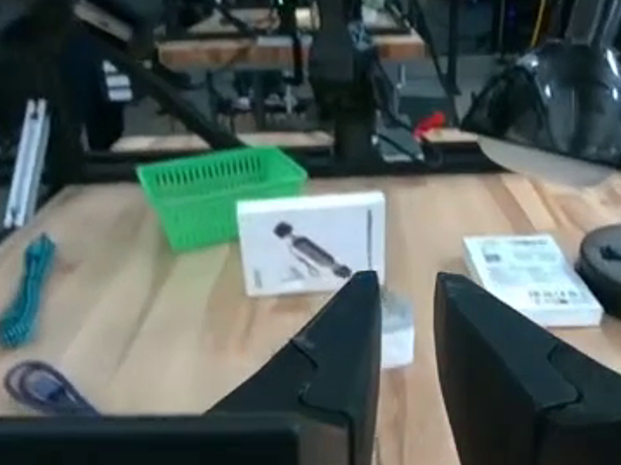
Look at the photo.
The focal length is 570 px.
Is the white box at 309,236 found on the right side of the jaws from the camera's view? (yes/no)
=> No
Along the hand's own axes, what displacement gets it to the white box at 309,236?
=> Left: 5.3 cm, down: 12.7 cm, forward: 31.8 cm
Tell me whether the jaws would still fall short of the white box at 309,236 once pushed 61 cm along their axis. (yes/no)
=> No
